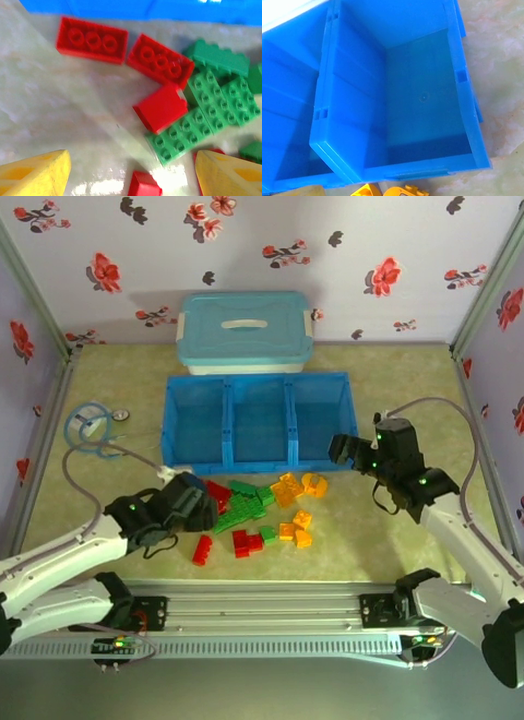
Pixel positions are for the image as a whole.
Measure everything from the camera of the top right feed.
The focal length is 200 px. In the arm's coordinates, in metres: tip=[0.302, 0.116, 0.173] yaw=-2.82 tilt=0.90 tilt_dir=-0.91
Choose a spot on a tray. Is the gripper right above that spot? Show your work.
Tray: pixel (423, 94)
Going straight down, the gripper lands at: (480, 194)
Error right in the picture ≈ -0.064 m
Error up in the picture ≈ 0.138 m
Picture right, in the arm's axes = (cos(yaw), sin(yaw)) = (cos(-2.82), sin(-2.82)) = (-0.949, -0.316)
Picture up, in the arm's axes = (-sin(yaw), cos(yaw)) = (0.316, -0.949)
Move = error right · picture right + error up · picture up = -0.064 · (-0.949, -0.316) + 0.138 · (0.316, -0.949) = (0.104, -0.111) m
Goal = tip + move = (0.302, 0.116) + (0.104, -0.111) = (0.406, 0.005) m
Distance to move = √(0.104² + (-0.111)²) = 0.152 m
Lined up (within 0.02 m)? 0.152 ≥ 0.02, so no
